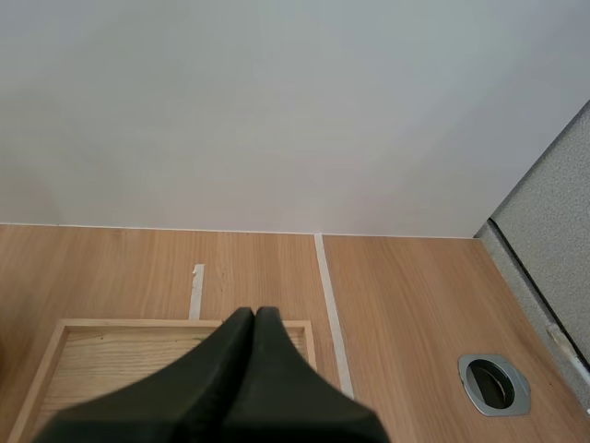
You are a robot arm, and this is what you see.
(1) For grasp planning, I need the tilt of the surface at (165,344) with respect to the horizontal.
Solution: about 1°
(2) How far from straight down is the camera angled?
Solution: about 45°
